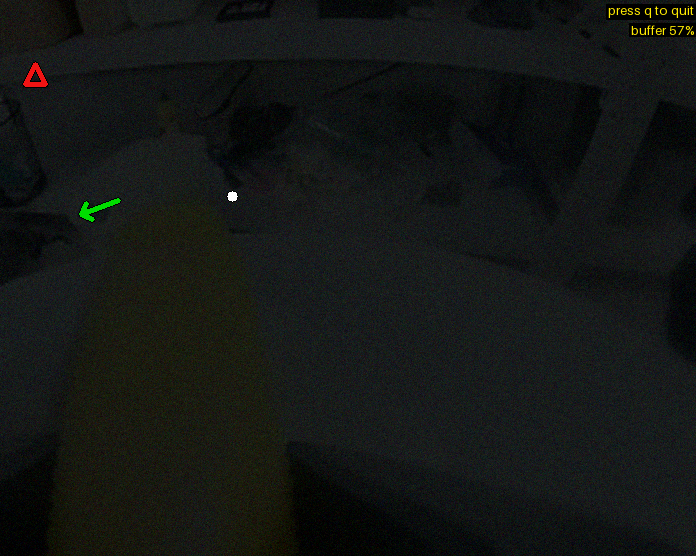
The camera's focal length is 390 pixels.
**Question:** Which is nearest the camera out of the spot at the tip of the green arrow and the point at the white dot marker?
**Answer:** the spot at the tip of the green arrow

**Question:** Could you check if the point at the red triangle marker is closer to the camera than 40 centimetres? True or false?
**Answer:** false

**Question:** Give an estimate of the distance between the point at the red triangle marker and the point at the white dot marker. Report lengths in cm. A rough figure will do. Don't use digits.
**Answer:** fifty-five centimetres

